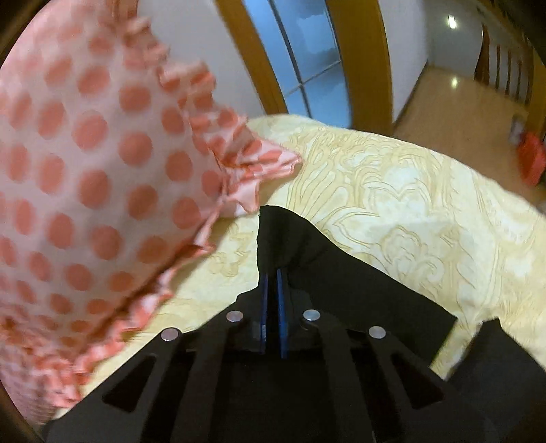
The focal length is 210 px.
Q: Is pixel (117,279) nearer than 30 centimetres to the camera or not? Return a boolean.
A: True
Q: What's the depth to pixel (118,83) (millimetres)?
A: 97 millimetres
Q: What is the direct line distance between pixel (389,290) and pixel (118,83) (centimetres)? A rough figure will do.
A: 24 centimetres
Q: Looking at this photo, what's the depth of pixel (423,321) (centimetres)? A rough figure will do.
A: 9 centimetres
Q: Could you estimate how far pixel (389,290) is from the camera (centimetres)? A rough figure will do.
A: 12 centimetres
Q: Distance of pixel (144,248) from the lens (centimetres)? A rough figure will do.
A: 14 centimetres
